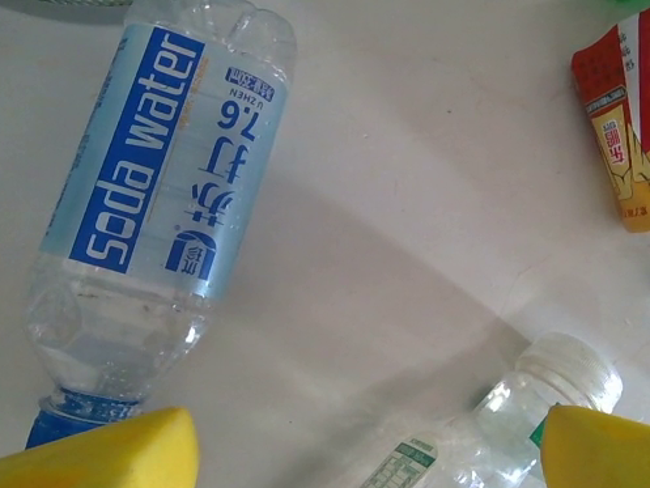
The depth of the white cap seen at (576, 369) is 19.7 cm.
Along the camera's viewing axis, the point at (79, 175) is 15.5 cm out.
From where the picture was taken, the point at (134, 406) is about 16.9 cm away.
The point at (73, 428) sits 15.9 cm from the camera.
Seen from the camera, of the point at (168, 216) and the point at (368, 247) the further one is the point at (368, 247).
The actual distance between the white cap seen at (576, 369) and the point at (79, 175) is close to 19.0 cm.
The camera sees the point at (423, 437) at a depth of 19.6 cm.
